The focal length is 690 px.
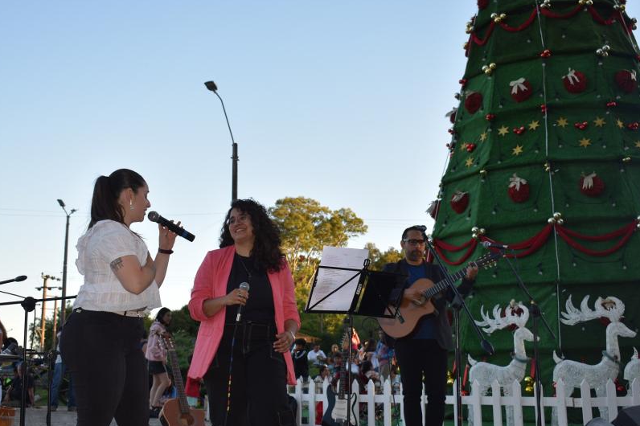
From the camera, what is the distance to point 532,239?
12329 millimetres

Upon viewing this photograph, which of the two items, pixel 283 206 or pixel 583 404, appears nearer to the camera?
pixel 583 404

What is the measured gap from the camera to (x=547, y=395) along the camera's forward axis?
11571 millimetres

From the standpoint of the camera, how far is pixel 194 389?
518 cm

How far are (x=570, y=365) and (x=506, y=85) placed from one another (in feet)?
18.0

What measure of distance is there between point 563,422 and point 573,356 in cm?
322

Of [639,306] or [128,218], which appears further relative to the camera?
[639,306]

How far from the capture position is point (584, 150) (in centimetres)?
1263

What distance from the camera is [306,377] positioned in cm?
1848

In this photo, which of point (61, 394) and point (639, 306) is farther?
point (61, 394)

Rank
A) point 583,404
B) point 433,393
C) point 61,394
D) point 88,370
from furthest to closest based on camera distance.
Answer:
point 61,394 → point 583,404 → point 433,393 → point 88,370

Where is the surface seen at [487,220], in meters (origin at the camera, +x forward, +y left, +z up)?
(12.82, -3.09, -0.14)

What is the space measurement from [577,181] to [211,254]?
9.01m

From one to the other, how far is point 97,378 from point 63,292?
3678cm

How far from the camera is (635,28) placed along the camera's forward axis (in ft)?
46.3

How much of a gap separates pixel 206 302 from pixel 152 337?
30.6 ft

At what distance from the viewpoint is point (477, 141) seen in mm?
13640

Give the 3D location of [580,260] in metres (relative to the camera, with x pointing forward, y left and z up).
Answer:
(12.11, -4.52, -0.83)

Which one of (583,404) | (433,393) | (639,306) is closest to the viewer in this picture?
(433,393)

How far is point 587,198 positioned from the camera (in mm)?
12383

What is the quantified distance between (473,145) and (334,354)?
7.80m

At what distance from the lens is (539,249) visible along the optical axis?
1235 cm

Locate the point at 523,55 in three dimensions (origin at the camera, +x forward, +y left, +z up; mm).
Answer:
(13480, -3957, 3070)
